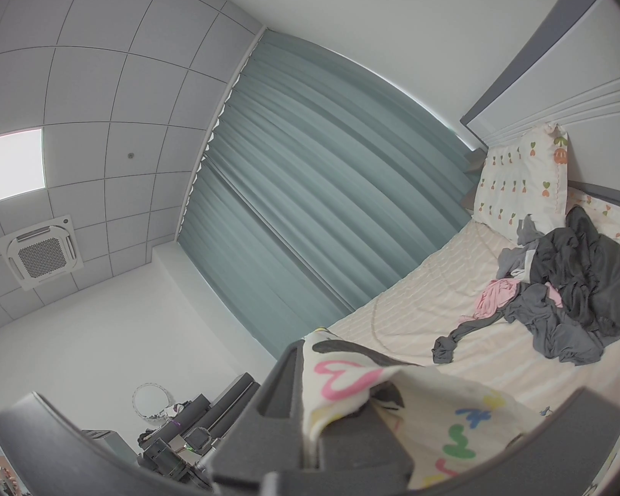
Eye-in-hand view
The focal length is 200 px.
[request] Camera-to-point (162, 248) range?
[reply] 279 cm
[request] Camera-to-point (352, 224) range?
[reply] 167 cm
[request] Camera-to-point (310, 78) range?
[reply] 139 cm
